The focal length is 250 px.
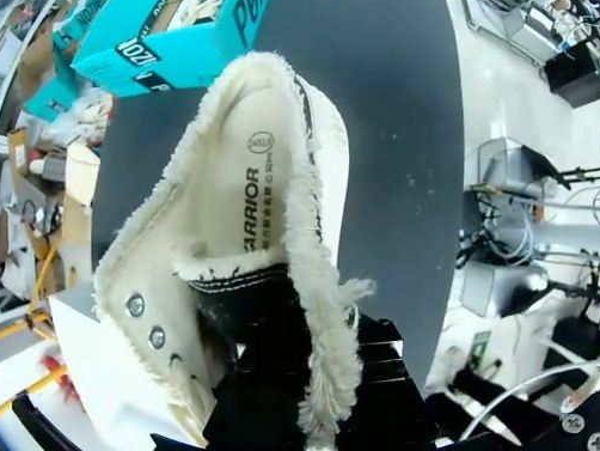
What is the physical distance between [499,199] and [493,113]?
2.037 ft

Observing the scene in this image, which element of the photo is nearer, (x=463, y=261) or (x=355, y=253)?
(x=355, y=253)

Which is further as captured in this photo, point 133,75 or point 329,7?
point 329,7

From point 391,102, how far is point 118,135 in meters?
0.503

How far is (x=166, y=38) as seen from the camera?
0.716 ft

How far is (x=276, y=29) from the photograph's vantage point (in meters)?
0.355

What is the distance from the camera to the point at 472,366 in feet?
3.729

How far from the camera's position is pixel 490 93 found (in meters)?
1.031

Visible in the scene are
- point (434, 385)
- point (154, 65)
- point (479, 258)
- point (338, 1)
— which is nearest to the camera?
point (154, 65)

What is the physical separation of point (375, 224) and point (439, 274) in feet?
0.464

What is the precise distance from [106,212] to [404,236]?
53.3cm

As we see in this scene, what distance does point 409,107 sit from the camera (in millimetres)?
355

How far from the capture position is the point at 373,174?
0.361 m

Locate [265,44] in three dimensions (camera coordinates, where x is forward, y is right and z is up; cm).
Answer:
(35.7, -6.6, 31.2)

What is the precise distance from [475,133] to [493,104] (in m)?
0.296

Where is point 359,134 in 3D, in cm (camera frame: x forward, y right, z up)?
(36.0, 8.9, 13.8)

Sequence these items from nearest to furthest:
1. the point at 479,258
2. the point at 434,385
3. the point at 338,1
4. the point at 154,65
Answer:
the point at 154,65, the point at 338,1, the point at 479,258, the point at 434,385

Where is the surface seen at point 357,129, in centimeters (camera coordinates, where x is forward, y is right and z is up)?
(35.9, 8.7, 14.5)

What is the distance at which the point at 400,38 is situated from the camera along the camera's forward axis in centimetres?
34.9

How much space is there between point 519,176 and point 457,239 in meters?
0.795

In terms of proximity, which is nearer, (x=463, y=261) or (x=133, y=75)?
(x=133, y=75)

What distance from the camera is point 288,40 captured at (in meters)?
0.355

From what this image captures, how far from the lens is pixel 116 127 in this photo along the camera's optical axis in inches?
14.71
